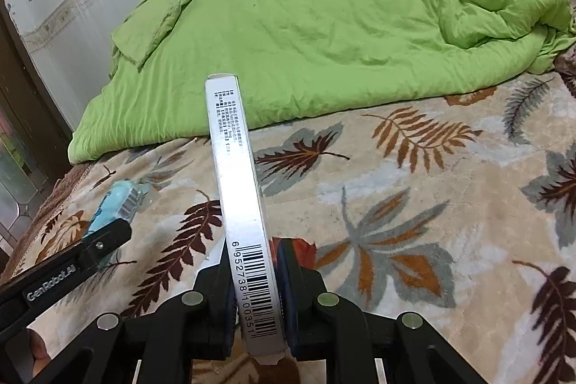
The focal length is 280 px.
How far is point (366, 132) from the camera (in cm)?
35.9
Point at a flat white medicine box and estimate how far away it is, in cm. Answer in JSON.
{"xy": [238, 187], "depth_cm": 9.9}
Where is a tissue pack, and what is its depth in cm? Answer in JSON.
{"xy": [116, 207], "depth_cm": 19.8}
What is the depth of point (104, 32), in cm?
82.9
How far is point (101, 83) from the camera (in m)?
0.97
